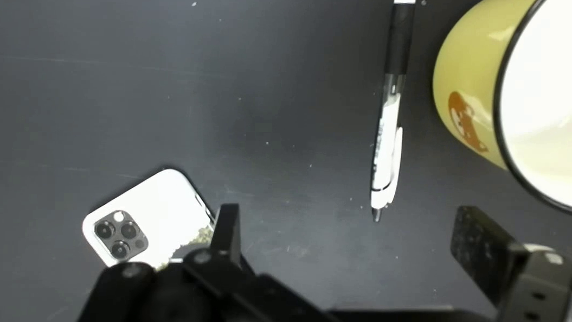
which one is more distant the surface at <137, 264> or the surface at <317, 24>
It's the surface at <317, 24>.
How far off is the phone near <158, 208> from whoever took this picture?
Maybe 9.4 inches.
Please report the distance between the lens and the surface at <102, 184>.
Roughly 9.6 inches.
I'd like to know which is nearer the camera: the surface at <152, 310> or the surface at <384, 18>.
Pretty sure it's the surface at <152, 310>.
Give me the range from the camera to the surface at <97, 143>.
Looks like 9.3 inches.
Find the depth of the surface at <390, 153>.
I'd estimate 9.0 inches.
